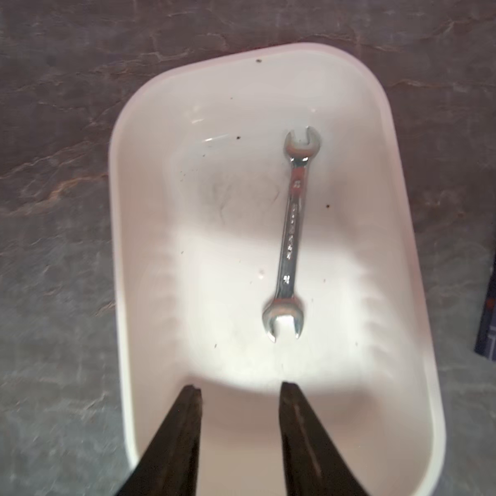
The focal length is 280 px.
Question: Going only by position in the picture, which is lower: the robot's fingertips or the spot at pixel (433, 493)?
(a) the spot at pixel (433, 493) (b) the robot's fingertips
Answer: a

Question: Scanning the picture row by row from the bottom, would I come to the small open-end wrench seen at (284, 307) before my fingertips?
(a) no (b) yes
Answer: a

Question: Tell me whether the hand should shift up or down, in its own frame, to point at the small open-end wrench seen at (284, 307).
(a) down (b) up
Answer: a

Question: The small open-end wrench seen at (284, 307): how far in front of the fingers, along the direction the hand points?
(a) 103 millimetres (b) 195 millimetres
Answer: a

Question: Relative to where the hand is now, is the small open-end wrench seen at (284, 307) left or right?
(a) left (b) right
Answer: b

